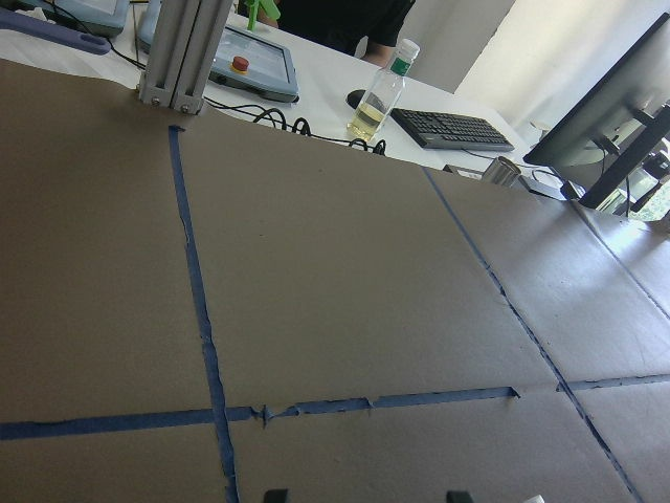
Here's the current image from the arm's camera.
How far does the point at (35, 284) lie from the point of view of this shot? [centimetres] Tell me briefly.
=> Looking through the camera, the point at (35, 284) is about 33.7 cm away.
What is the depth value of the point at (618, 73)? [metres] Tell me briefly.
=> The point at (618, 73) appears at a camera distance of 0.845 m.
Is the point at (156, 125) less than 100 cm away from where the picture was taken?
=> Yes
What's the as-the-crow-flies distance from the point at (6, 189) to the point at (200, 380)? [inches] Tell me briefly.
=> A string stretched from the point at (6, 189) to the point at (200, 380) would measure 8.6 in.
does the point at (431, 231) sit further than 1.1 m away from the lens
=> No
